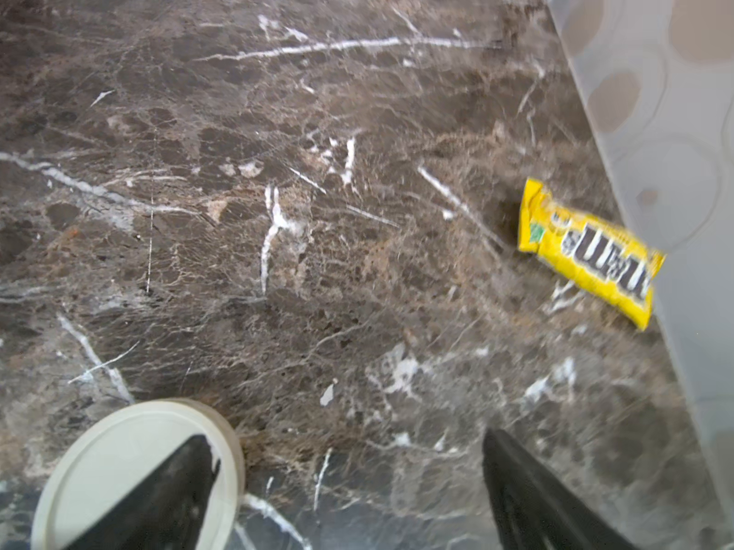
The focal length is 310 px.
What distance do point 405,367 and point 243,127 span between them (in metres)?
0.190

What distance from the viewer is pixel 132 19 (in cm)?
22.1

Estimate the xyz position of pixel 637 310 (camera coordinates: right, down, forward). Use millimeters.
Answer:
(189, 23, 229)

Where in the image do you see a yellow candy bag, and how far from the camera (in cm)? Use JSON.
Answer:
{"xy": [590, 252], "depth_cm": 22.2}

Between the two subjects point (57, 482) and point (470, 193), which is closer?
point (57, 482)

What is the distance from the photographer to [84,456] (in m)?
0.126

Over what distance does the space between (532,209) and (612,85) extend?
9.32 inches

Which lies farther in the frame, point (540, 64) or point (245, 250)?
point (540, 64)

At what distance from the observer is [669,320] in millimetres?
292

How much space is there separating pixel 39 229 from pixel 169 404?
0.127 m

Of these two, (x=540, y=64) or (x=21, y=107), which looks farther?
(x=540, y=64)

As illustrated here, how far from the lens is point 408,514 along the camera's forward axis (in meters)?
0.167

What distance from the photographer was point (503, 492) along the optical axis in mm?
86

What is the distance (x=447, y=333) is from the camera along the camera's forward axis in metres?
0.203

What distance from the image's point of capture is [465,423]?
18.9 centimetres

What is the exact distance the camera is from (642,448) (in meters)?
0.208

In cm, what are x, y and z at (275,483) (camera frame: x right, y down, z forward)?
(-4.8, 10.0, 15.6)

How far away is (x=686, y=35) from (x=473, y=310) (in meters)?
0.310
